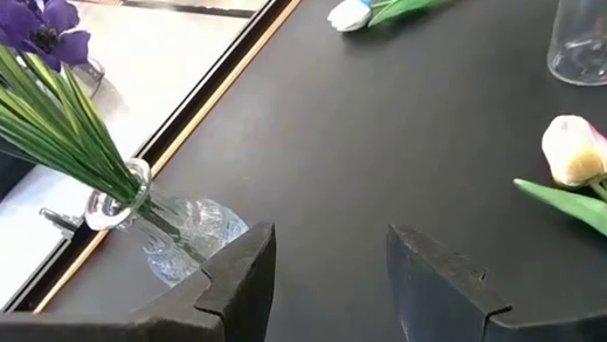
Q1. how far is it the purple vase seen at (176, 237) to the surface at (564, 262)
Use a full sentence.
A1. The purple vase seen at (176, 237) and the surface at (564, 262) are 24.3 centimetres apart.

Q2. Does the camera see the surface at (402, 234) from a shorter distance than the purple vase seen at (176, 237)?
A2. yes

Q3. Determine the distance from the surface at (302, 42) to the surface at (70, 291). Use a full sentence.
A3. A straight line from the surface at (302, 42) to the surface at (70, 291) would be 38.7 centimetres long.

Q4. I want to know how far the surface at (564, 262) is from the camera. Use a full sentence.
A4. From the viewpoint of this photo, the surface at (564, 262) is 22.9 centimetres away.

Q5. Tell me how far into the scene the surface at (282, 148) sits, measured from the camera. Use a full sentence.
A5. From the viewpoint of this photo, the surface at (282, 148) is 38.6 centimetres away.

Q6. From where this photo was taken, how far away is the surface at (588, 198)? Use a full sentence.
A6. From the look of it, the surface at (588, 198) is 22.7 centimetres from the camera.

